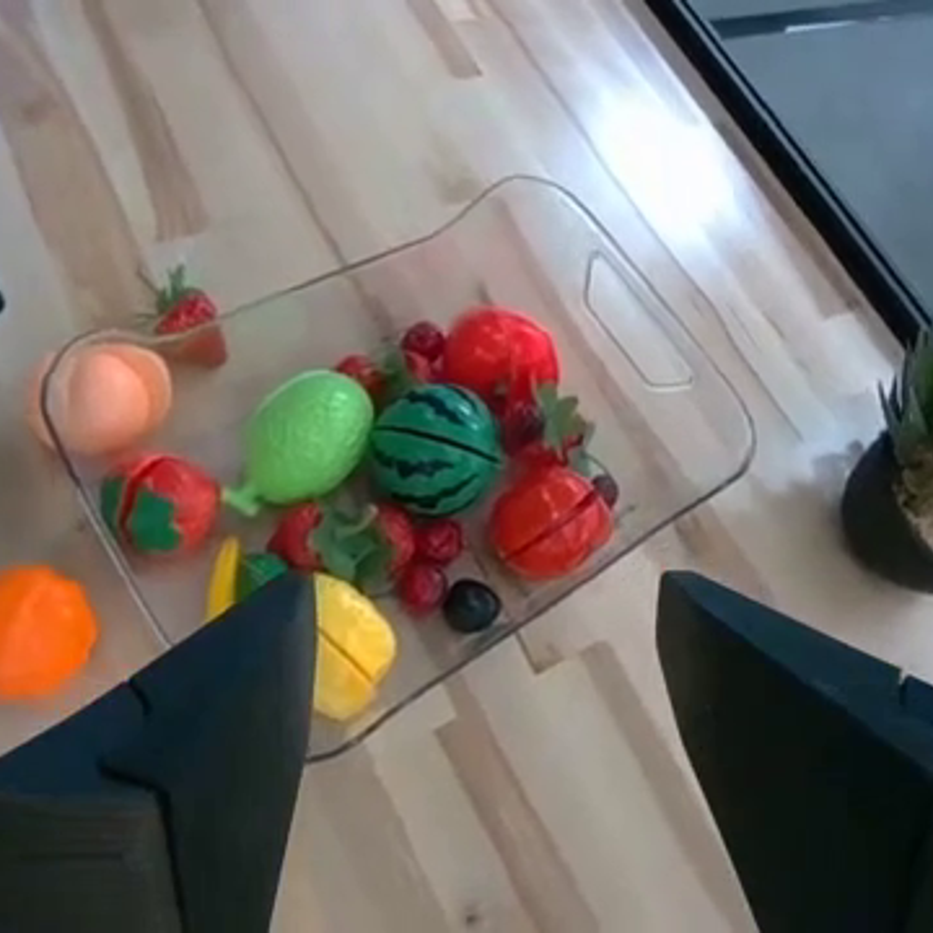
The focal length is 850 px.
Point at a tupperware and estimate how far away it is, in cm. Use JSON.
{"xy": [644, 325], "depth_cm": 51.5}
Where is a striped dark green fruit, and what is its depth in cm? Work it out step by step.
Position in the image: (439, 447)
Opposite edges: (436, 384), (436, 517)
Span in pixels = 517 - 384 = 133 px
True span ~ 6.0 cm
Depth = focal length * true span / span in pixels = 850 * 6.0 / 133 = 38.3 cm
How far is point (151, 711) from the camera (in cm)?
6.8
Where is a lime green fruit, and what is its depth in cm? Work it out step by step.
Position in the image: (304, 434)
Opposite edges: (282, 506), (328, 369)
Span in pixels = sqrt((328 - 282)**2 + (506 - 369)**2) = 145 px
True span ~ 6.8 cm
Depth = focal length * true span / span in pixels = 850 * 6.8 / 145 = 39.9 cm
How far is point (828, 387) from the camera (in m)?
0.535
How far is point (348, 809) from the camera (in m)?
0.351
